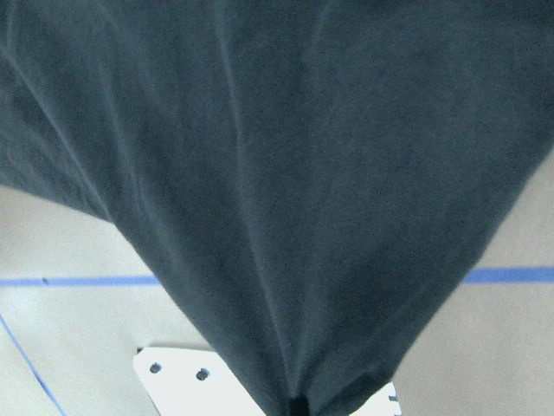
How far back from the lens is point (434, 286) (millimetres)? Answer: About 226 millimetres from the camera.
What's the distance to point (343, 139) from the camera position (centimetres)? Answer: Maybe 21.6 centimetres.
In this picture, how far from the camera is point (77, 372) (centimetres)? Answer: It's about 50.8 centimetres away.
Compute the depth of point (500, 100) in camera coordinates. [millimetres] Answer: About 184 millimetres.
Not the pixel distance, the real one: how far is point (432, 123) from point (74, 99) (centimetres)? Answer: My estimate is 24.4 centimetres.
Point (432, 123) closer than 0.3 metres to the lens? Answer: yes
